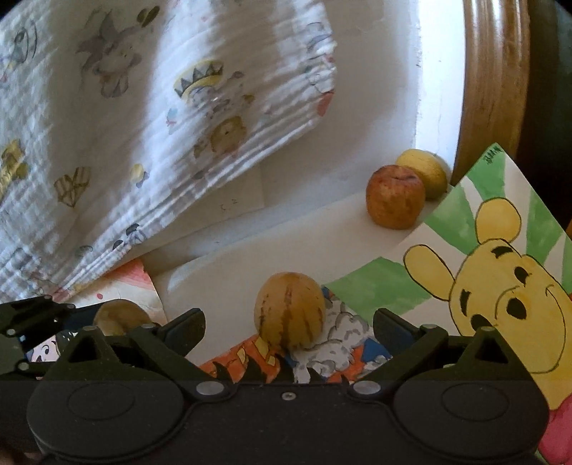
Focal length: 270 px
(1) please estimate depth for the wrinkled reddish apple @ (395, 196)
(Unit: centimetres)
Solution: 23.6cm
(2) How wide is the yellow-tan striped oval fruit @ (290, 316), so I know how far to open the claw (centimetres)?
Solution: 4.6cm
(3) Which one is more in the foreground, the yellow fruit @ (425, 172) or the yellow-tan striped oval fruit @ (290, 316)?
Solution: the yellow-tan striped oval fruit
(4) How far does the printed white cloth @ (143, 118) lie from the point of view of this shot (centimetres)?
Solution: 15.2cm
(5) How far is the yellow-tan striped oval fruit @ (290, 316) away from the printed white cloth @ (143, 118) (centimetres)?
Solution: 16.7cm
